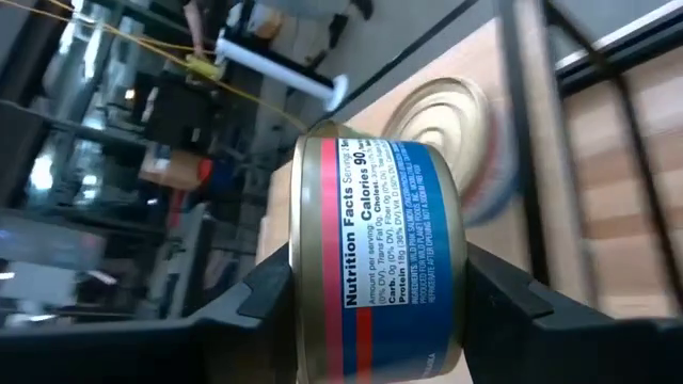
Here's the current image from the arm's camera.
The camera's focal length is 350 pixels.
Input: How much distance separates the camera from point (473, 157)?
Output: 17.5 centimetres
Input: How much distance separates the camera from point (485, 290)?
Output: 7.6 centimetres
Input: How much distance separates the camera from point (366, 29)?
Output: 256.4 centimetres
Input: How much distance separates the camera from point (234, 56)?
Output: 225.4 centimetres
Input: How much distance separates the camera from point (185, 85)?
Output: 216.6 centimetres
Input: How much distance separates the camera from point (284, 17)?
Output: 388.5 centimetres
